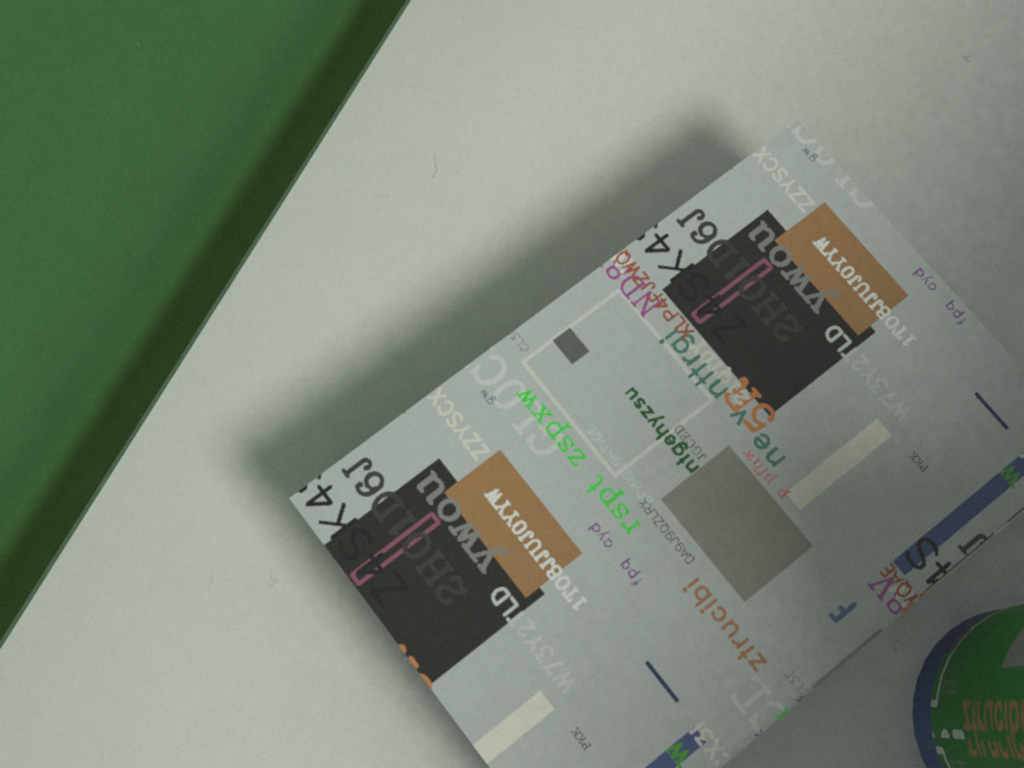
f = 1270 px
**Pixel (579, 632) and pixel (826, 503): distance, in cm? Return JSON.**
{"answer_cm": 7.1}

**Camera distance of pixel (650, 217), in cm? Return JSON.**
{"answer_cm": 37.8}

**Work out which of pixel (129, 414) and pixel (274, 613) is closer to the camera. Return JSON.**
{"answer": "pixel (274, 613)"}

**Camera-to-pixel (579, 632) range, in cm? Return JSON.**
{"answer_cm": 31.4}

